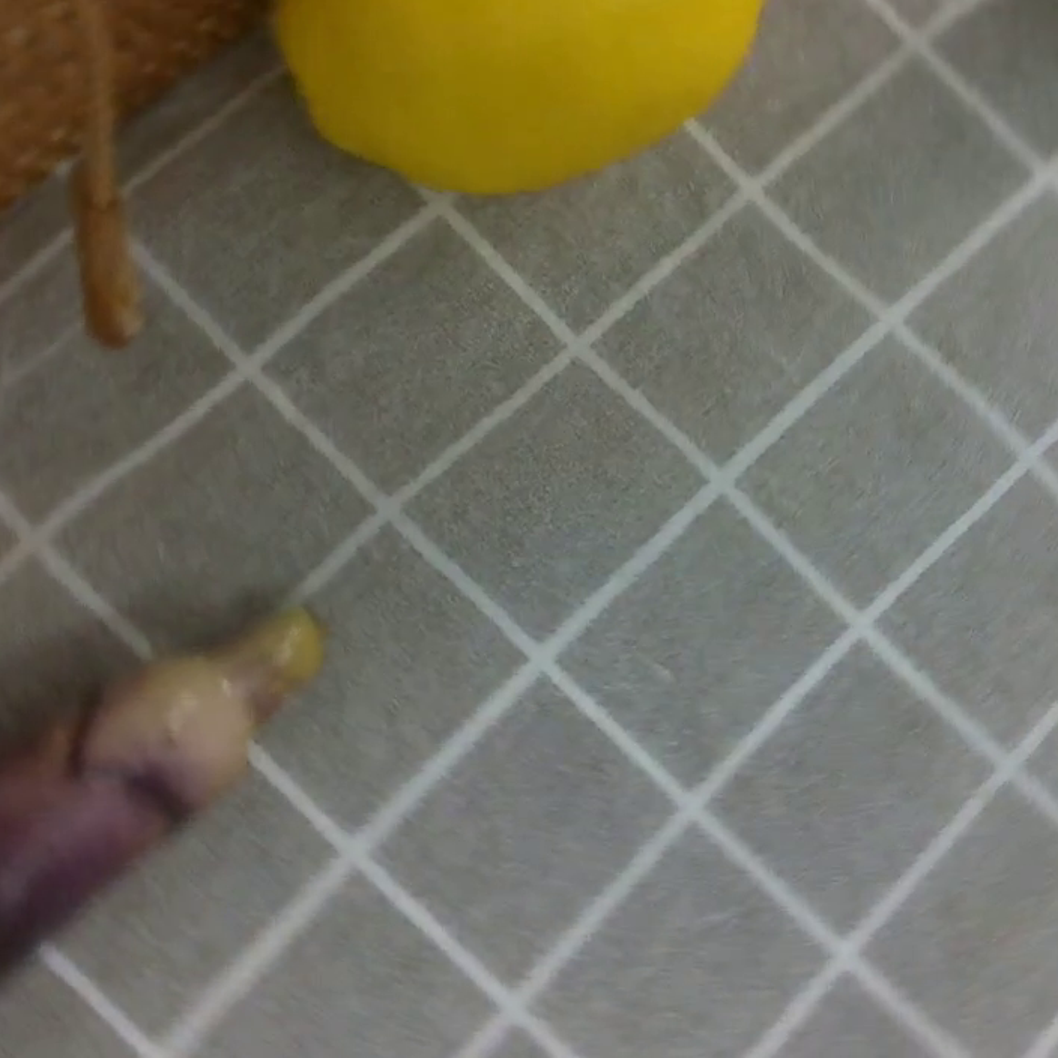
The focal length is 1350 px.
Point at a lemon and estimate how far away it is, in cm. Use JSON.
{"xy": [490, 83], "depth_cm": 22.2}
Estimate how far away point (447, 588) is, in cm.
25.7
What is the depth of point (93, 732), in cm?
22.2
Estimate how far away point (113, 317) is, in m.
0.242
